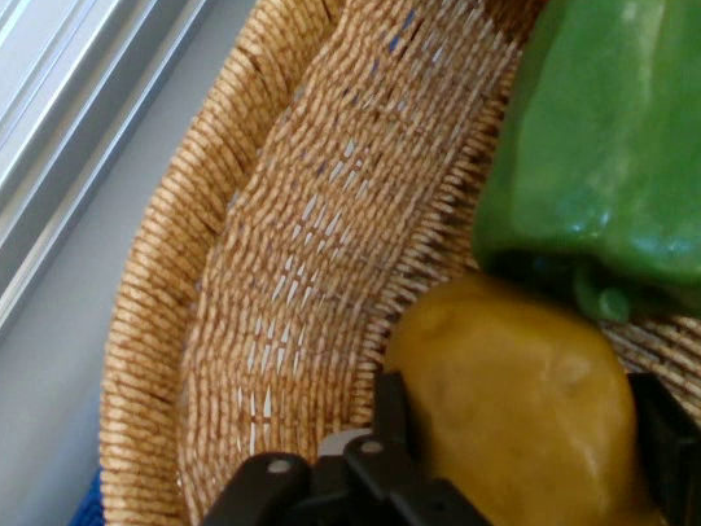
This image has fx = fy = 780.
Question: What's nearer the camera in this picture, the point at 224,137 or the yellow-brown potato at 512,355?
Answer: The yellow-brown potato at 512,355.

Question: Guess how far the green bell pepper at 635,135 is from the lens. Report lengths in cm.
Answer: Approx. 17.2 centimetres.

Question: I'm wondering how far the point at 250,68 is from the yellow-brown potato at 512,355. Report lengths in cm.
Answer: Approx. 10.1 centimetres.

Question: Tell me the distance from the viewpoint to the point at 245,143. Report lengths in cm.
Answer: Approx. 21.1 centimetres.

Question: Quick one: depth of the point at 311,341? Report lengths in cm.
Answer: Approx. 23.5 centimetres.

